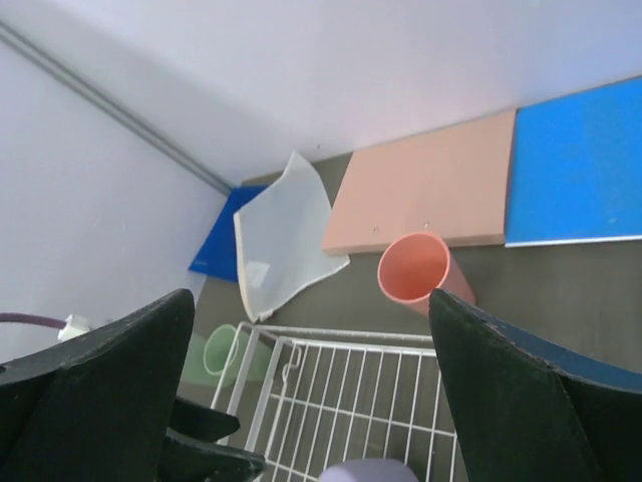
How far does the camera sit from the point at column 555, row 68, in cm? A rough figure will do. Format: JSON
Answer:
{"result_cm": 53}
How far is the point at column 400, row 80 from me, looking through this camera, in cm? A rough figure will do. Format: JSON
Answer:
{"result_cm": 61}
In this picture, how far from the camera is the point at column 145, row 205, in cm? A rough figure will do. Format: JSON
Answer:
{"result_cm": 89}
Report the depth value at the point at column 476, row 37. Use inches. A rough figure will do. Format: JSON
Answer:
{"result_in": 21}
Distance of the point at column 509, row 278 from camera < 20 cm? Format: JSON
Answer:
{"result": false}
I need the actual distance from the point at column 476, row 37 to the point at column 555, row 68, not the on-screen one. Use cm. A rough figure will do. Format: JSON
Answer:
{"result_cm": 12}
